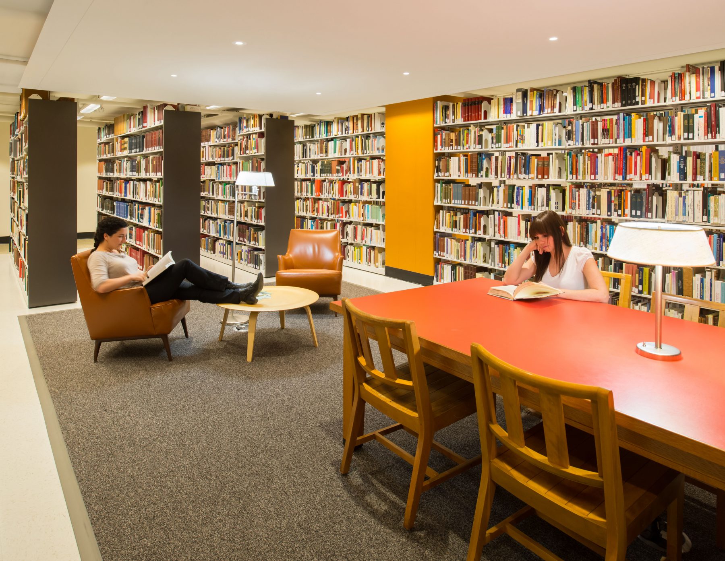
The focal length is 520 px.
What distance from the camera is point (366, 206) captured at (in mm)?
7758

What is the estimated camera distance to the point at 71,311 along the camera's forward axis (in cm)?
538

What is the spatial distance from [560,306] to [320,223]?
6513 millimetres

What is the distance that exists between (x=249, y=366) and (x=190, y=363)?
455mm

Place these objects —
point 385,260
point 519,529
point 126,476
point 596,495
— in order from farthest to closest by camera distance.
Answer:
point 385,260, point 126,476, point 519,529, point 596,495

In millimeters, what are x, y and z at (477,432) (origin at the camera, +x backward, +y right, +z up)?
(-2818, 618, -822)

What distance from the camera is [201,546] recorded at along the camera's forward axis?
194 cm

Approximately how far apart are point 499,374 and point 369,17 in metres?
2.56

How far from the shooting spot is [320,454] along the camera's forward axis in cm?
260

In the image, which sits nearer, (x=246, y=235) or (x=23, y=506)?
(x=23, y=506)

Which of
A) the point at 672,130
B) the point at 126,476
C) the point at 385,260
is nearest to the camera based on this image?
the point at 126,476

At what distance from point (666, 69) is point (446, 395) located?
448 cm

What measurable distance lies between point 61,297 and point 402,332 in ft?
16.3

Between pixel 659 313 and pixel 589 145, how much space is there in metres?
3.44

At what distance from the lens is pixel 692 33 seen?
3.46 meters

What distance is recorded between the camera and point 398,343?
225 centimetres

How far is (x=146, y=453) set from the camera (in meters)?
2.62

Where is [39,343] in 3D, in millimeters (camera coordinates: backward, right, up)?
(-4336, -2680, -523)

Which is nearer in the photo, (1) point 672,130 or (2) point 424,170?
(1) point 672,130

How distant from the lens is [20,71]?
5488 millimetres

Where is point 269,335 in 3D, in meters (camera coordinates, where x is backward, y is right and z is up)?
(-4.63, -0.83, -0.48)

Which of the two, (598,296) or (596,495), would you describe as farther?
(598,296)

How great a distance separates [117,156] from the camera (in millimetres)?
8516
